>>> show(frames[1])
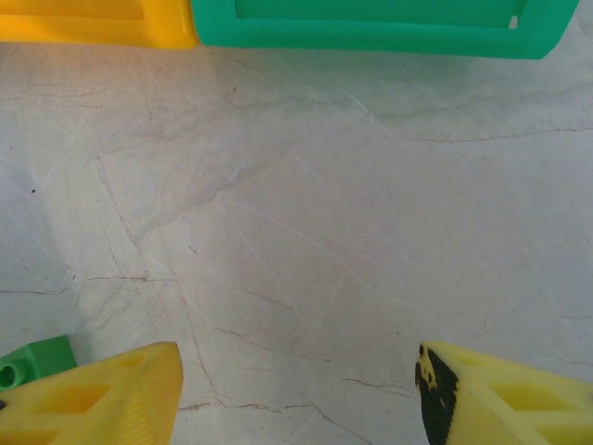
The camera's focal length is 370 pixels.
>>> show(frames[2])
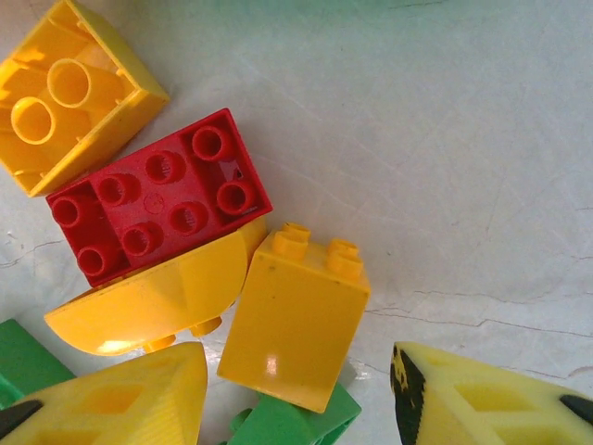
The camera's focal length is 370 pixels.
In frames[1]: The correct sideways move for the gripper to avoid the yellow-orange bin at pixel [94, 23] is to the right.
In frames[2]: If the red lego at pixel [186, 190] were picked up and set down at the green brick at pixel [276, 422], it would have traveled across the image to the right.
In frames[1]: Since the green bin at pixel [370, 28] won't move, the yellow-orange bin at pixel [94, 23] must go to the right in the image to meet it.
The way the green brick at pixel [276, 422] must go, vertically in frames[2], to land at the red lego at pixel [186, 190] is up.
